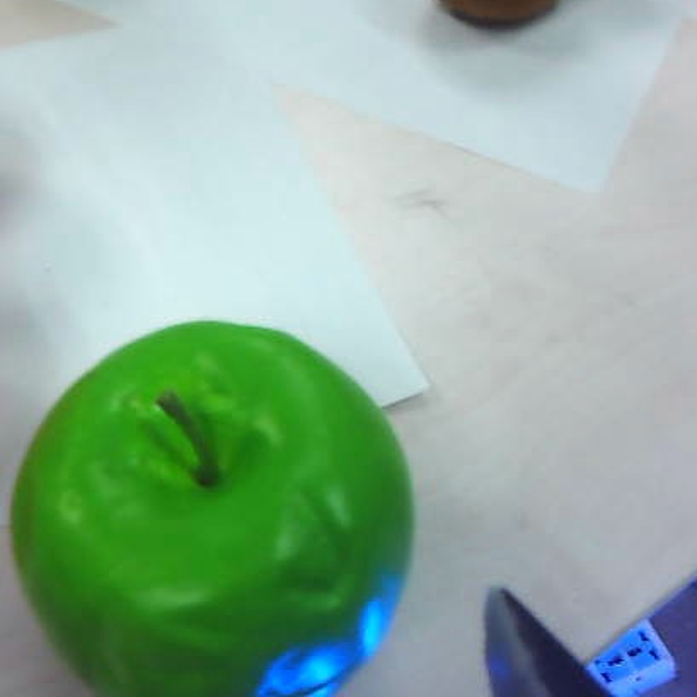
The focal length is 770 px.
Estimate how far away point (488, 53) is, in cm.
32.0
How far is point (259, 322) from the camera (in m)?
0.240
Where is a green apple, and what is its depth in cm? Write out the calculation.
Position in the image: (213, 501)
Opposite edges: (12, 509), (411, 509)
Apparent span = 411 - 12 = 399 px
Real span ≈ 7.5 cm
Depth = focal length × real span / apparent span = 770 × 7.5 / 399 = 14.5 cm
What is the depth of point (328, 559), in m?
0.130
